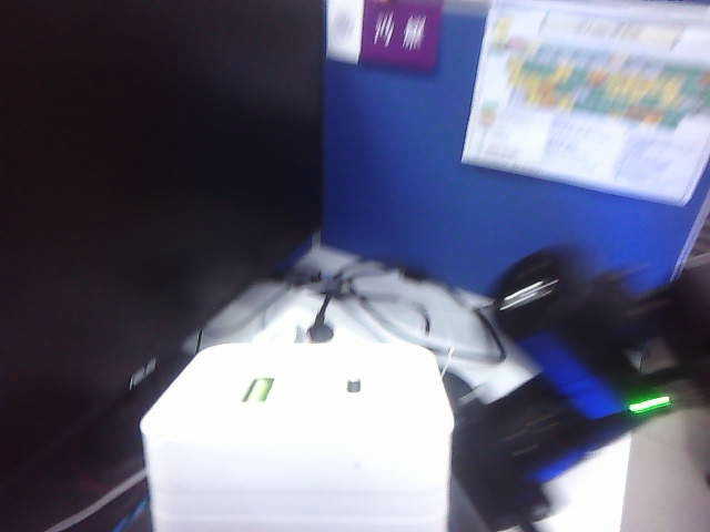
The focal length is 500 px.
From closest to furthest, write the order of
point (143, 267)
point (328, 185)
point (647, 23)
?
point (143, 267), point (647, 23), point (328, 185)

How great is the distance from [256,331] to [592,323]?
545 millimetres

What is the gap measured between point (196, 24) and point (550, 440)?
370mm

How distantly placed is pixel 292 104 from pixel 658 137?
0.44m

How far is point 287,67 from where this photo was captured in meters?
0.48

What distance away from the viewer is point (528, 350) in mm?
264

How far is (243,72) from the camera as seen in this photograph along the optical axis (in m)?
0.43

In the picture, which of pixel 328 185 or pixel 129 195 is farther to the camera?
pixel 328 185

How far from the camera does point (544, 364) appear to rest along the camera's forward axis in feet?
0.88

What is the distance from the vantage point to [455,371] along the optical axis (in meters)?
0.67

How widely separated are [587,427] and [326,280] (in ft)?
1.96

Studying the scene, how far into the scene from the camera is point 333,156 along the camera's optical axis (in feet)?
2.84

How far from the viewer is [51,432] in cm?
39.0

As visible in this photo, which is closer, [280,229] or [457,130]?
[280,229]

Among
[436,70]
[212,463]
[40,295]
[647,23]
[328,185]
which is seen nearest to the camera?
[212,463]

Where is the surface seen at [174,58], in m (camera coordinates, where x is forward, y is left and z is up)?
(0.363, 0.136, 0.150)

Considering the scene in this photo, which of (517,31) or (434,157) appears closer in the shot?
(517,31)

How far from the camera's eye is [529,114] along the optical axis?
66.7cm

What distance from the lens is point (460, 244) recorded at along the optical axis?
82.2cm

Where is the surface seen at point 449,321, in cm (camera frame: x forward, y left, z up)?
(80.2, -13.6, -8.7)

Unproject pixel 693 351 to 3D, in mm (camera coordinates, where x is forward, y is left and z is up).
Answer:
(262, -171, -44)

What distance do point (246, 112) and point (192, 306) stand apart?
0.19 metres

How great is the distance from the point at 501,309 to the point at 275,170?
1.045 ft
